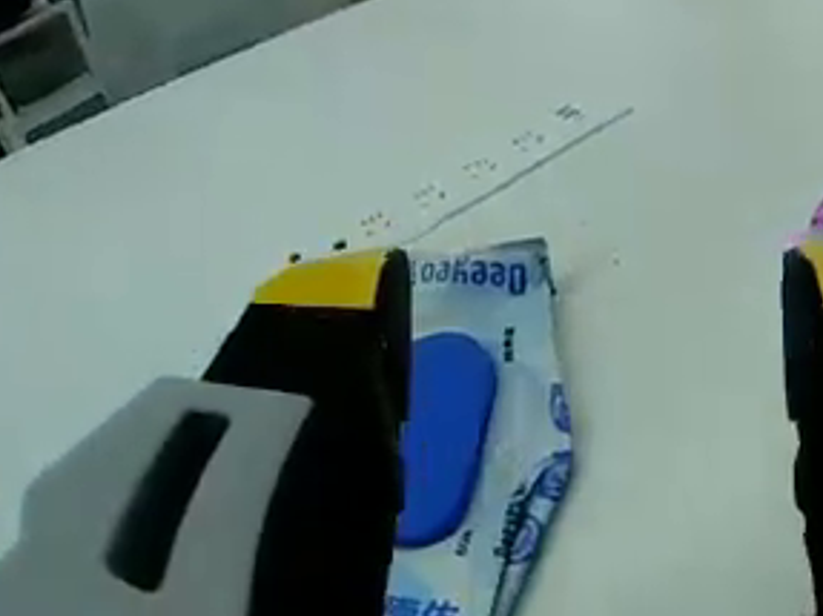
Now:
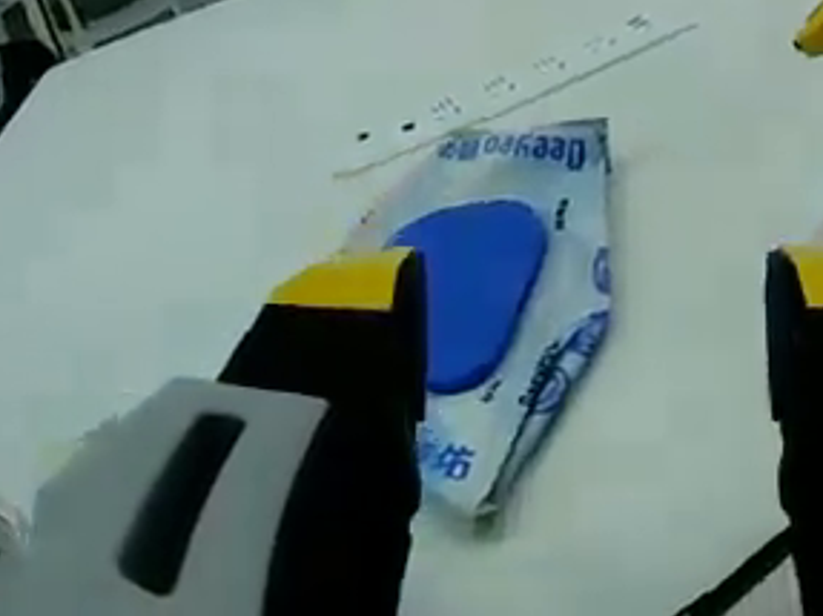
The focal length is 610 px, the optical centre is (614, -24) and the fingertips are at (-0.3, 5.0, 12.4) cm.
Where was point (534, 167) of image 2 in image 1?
[475, 294]
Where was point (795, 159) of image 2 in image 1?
[745, 267]
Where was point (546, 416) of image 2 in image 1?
[523, 565]
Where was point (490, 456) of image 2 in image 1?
[474, 612]
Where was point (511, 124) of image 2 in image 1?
[446, 244]
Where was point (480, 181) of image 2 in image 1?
[421, 311]
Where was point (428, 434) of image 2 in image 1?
[409, 587]
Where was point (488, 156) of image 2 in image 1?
[426, 284]
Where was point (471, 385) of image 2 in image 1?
[443, 536]
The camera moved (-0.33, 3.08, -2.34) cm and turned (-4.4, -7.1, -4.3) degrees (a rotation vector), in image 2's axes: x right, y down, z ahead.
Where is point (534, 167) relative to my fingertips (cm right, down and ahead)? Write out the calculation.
In image 1: (475, 294)
Lens distortion: too large to triangulate
Estimated depth ~ 30.4 cm
Right of the camera ~ -4.1 cm
Down from the camera ~ 9.9 cm
From the fingertips = (right, down, depth) - fingertips = (-4.1, 9.9, 30.4) - (-0.3, 5.0, 12.4) = (-3.8, 4.9, 18.0) cm
Between the fingers? no
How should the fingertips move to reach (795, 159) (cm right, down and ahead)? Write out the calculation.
In image 1: (745, 267)
Lens distortion: too large to triangulate
Estimated depth ~ 30.2 cm
Right of the camera ~ 9.6 cm
Down from the camera ~ 9.6 cm
From the fingertips = (right, down, depth) - fingertips = (9.6, 9.6, 30.2) - (-0.3, 5.0, 12.4) = (9.9, 4.6, 17.8) cm
Between the fingers? no
